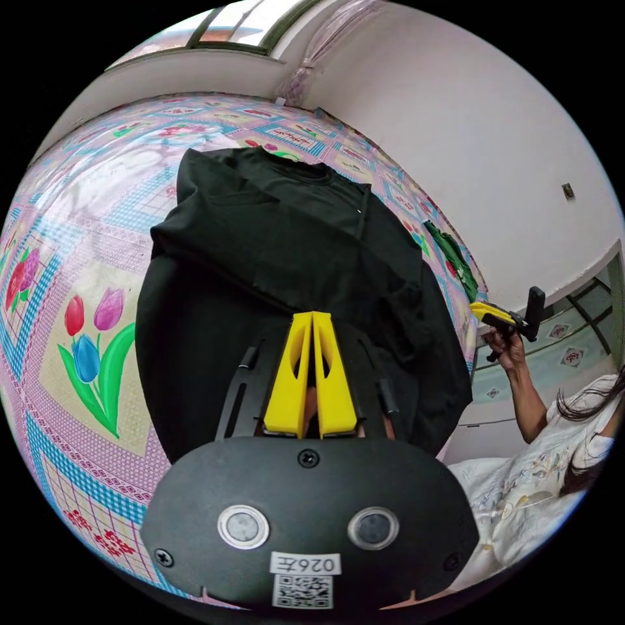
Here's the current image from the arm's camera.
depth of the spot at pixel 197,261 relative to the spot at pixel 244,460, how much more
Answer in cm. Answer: My estimate is 10.3 cm.
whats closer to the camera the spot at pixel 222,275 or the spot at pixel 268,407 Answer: The spot at pixel 268,407 is in front.
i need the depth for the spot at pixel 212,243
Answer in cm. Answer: Depth: 15.2 cm.
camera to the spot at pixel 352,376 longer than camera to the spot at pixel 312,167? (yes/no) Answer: no
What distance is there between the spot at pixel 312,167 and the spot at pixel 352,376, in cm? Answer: 47.3 cm or so.
